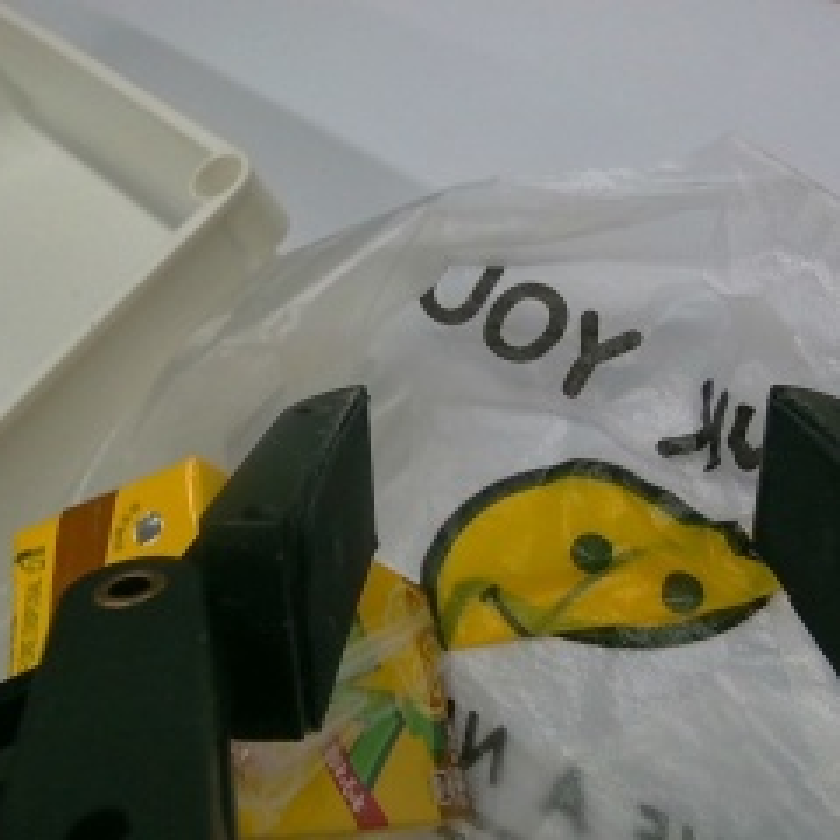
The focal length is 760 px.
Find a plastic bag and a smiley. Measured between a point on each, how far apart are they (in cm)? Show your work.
Plastic bag: at (568, 320), depth ≈ 23.7 cm
Smiley: at (572, 554), depth ≈ 21.8 cm
Offset in the image plane ≈ 7.0 cm
Depth offset = 23.7 - 21.8 = 1.9 cm
Total distance = √(offset in the image plane² + depth offset²) = √(7.0² + 1.9²) = 7.3 cm
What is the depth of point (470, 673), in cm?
21.2
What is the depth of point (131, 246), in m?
0.33
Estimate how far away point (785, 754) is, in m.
0.18
